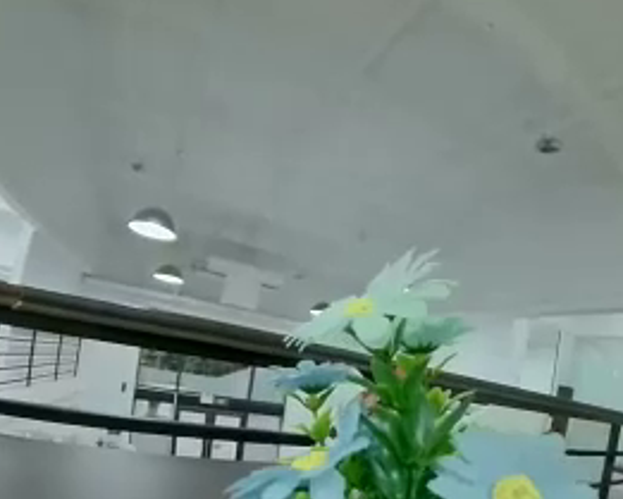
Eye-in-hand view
[INFO] camera distance the spot at pixel (149, 282) minus the spot at pixel (142, 488): 6.96 meters
[INFO] the spot at pixel (142, 488) ↔ the spot at pixel (232, 471) distance: 0.19 meters
[INFO] point-to-point distance the spot at pixel (149, 282)–the spot at pixel (538, 149): 7.04 meters
[INFO] camera depth of the spot at pixel (597, 292): 3.04 meters
[INFO] depth at the spot at pixel (258, 108): 4.10 meters
[INFO] the spot at pixel (213, 402) depth estimate: 7.84 meters
